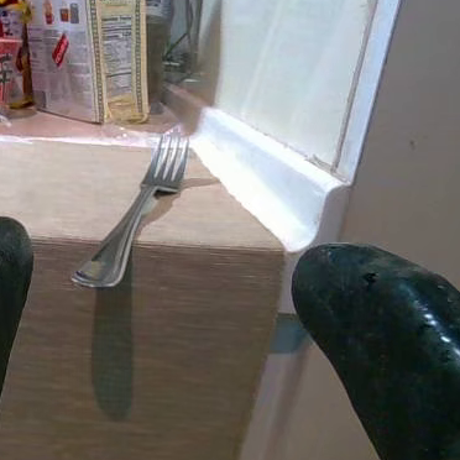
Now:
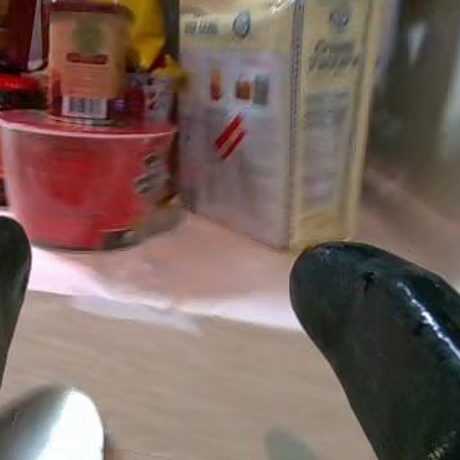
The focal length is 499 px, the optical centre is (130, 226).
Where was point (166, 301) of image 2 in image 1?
[14, 136]
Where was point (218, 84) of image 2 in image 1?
[50, 12]
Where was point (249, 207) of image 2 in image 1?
[76, 97]
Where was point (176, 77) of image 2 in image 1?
[23, 10]
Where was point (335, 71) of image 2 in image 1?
[120, 2]
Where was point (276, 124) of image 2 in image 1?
[85, 36]
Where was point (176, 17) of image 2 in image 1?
out of view
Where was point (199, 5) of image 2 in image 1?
out of view
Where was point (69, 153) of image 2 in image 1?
out of view
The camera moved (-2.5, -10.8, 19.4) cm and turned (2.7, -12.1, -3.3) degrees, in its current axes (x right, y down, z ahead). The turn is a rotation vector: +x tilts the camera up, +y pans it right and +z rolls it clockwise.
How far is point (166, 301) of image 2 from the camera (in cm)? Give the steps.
In image 1: (14, 136)
Lens distortion: small
Corrected for the turn = (14, 136) rotated by (-2.7, 12.1, 3.3) degrees = (126, 159)
Disparity in y = 159 - 301 = -142 px
Pixels from centre = 159 - 226 = -67 px
Depth = (focal length * move down - pixels from centre * move ahead) / disparity = (499 * (-10.8) - (-67) * 19.4) / (-142) = (-5389.2 - (-1299.8)) / (-142) = -4089.4 / (-142) = 28.8 cm
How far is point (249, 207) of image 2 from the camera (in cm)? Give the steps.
In image 1: (76, 97)
Lens distortion: small
Corrected for the turn = (76, 97) rotated by (-2.7, 12.1, 3.3) degrees = (189, 122)
Disparity in y = 122 - 207 = -85 px
Pixels from centre = 122 - 226 = -104 px
Depth = (focal length * move down - pixels from centre * move ahead) / disparity = (499 * (-10.8) - (-104) * 19.4) / (-85) = (-5389.2 - (-2017.6)) / (-85) = -3371.6 / (-85) = 39.7 cm
